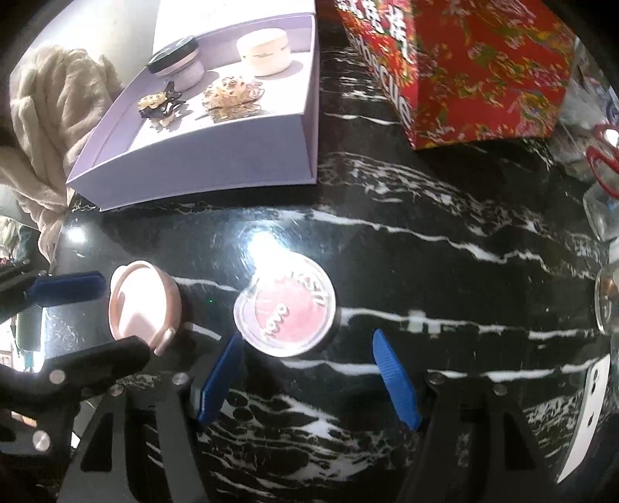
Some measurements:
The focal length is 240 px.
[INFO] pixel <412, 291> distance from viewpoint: 127 mm.
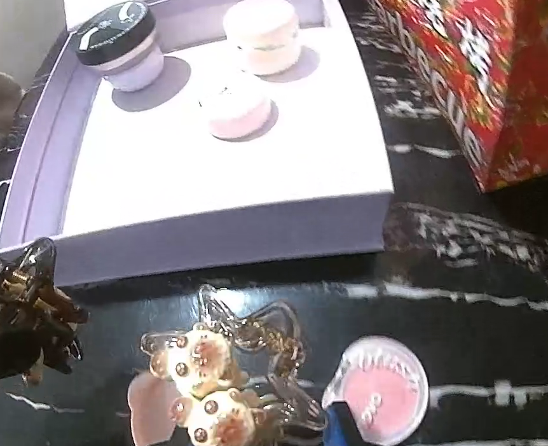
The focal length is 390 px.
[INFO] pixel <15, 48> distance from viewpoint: 557 mm.
